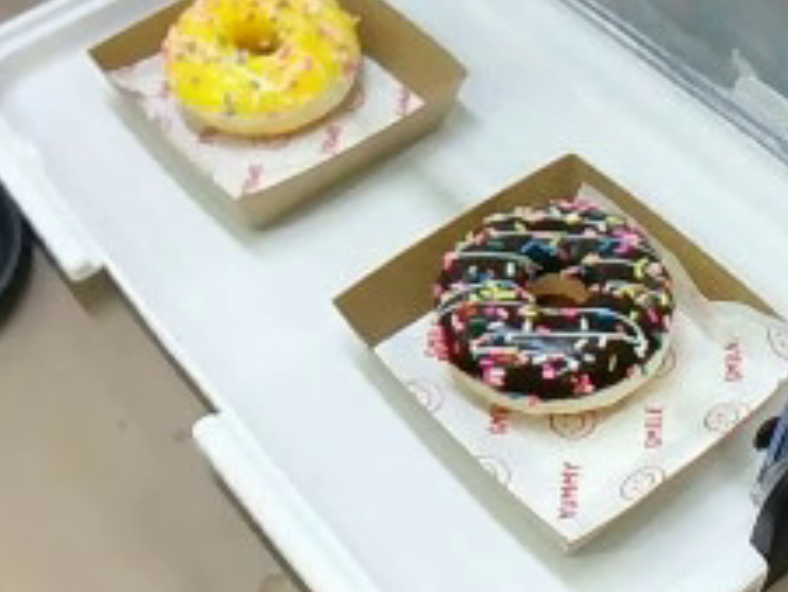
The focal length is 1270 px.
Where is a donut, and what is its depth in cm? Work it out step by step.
Position in the image: (558, 306)
Edge pixels: (436, 306), (674, 306)
Span in pixels = 674 - 436 = 238 px
Real span: about 9.0 cm
Depth = focal length * real span / span in pixels = 1270 * 9.0 / 238 = 48.0 cm
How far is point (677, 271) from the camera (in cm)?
50.2
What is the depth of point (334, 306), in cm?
49.3
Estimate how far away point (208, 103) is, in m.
0.565
